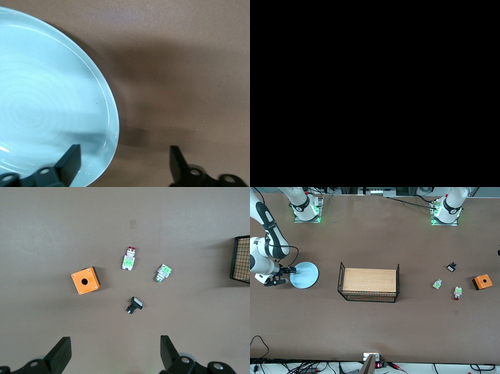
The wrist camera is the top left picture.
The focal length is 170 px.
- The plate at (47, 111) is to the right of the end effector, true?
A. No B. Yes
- A. No
